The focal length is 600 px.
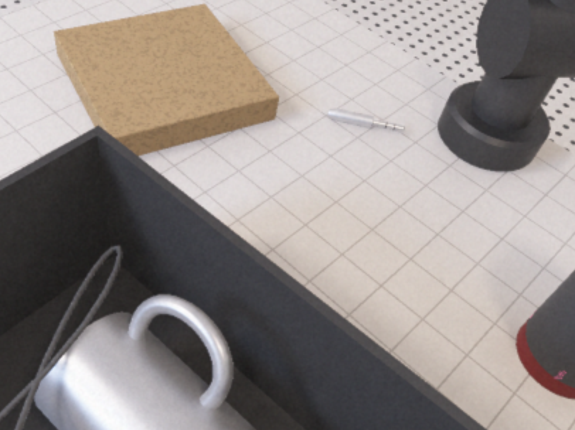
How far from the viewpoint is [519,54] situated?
467mm

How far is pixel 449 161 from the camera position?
55.1 centimetres

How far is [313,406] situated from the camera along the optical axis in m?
0.339

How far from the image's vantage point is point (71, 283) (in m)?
0.399

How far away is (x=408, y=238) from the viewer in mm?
484

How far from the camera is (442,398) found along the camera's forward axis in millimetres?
263

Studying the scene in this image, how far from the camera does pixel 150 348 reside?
31.0 cm

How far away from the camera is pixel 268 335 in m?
0.329

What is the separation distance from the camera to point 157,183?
31.9cm
